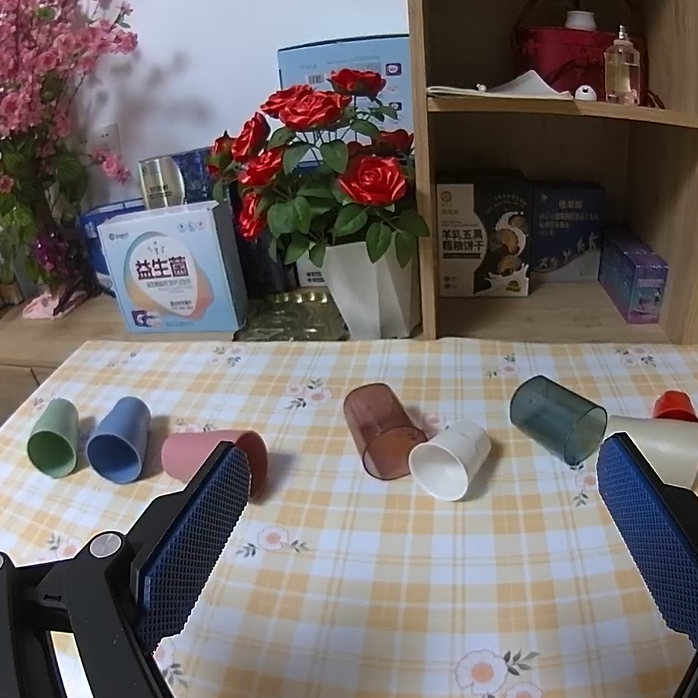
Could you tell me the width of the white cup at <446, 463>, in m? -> about 0.056 m
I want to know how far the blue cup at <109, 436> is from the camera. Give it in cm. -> about 42.2 cm
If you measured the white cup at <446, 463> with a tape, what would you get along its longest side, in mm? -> about 83 mm
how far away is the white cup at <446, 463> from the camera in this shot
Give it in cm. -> about 44.1 cm
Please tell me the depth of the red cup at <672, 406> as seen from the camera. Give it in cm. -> about 46.4 cm
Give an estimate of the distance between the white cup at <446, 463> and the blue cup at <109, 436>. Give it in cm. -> about 36.7 cm
